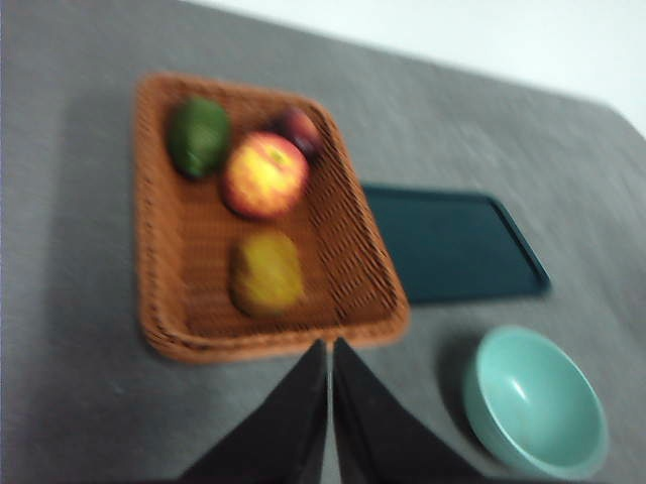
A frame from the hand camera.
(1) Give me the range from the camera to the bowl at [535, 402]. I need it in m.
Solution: 0.423 m
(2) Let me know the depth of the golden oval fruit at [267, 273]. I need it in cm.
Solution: 34.0 cm
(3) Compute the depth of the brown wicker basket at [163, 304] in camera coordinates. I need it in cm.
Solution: 28.8 cm
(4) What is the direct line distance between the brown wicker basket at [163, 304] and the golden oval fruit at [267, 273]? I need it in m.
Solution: 0.080 m
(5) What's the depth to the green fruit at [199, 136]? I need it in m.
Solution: 0.398 m
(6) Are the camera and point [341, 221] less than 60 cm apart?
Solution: yes
